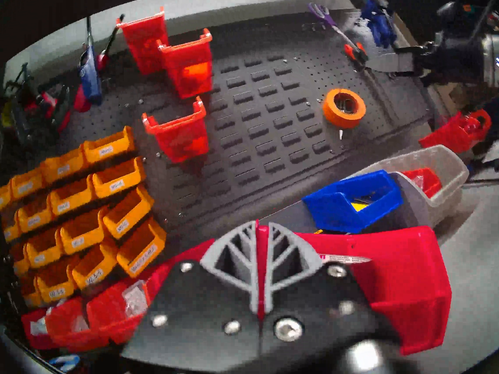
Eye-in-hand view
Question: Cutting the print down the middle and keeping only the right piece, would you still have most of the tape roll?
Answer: Yes.

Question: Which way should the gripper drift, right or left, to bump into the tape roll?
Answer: Right.

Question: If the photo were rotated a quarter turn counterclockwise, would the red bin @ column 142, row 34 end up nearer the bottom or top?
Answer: Bottom.

